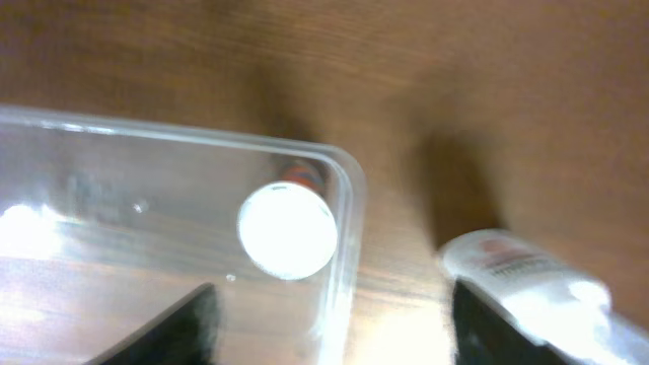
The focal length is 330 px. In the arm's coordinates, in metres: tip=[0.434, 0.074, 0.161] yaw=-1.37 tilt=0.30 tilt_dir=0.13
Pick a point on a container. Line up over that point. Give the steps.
Container: at (125, 191)
Where the gripper would land: (319, 261)
Error right in the image ≈ -0.154 m
Error up in the image ≈ 0.005 m
Image right, in the arm's axes = (cos(yaw), sin(yaw)) = (cos(-1.37), sin(-1.37)) = (0.199, -0.980)
Image up, in the arm's axes = (-sin(yaw), cos(yaw)) = (0.980, 0.199)
Move = error right * image right + error up * image up = -0.154 * (0.199, -0.980) + 0.005 * (0.980, 0.199) = (-0.026, 0.152) m
Target = tip + move = (0.434, 0.074) + (-0.026, 0.152) = (0.408, 0.226) m
Length of the move = sqrt((-0.026)^2 + 0.152^2) = 0.154 m
Lined up to begin with (within 0.02 m)? 0.154 >= 0.02, so no
